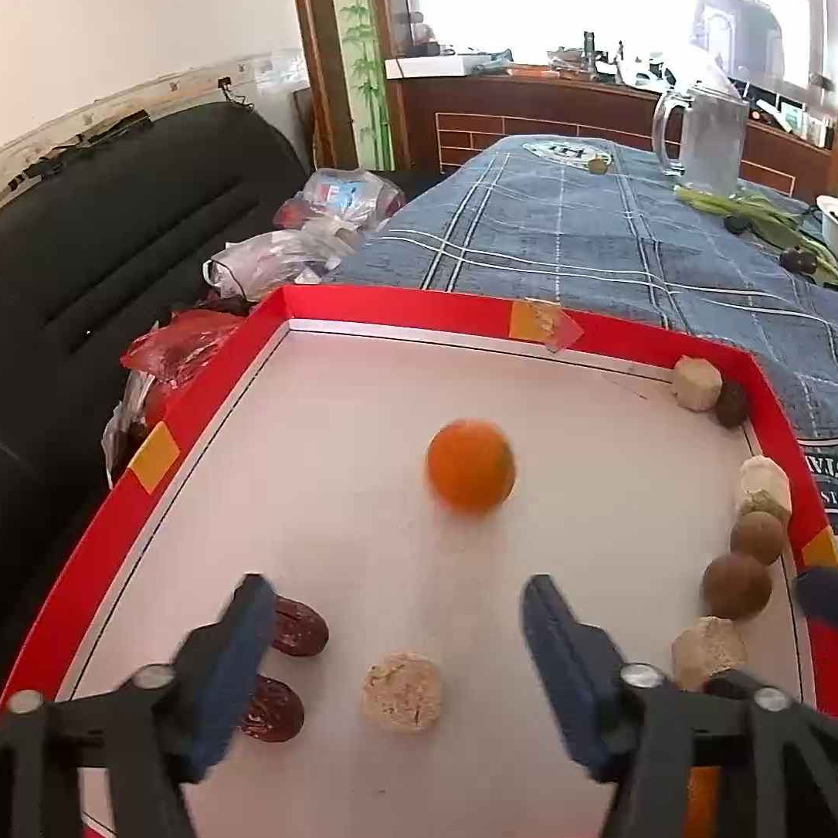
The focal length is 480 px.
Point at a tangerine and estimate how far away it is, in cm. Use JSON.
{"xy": [469, 463], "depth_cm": 15.1}
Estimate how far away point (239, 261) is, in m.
0.761
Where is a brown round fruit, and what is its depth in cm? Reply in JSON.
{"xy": [735, 588], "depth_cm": 12.3}
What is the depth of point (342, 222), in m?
0.861
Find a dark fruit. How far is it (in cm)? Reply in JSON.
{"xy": [276, 710], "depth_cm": 11.0}
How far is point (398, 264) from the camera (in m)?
0.304
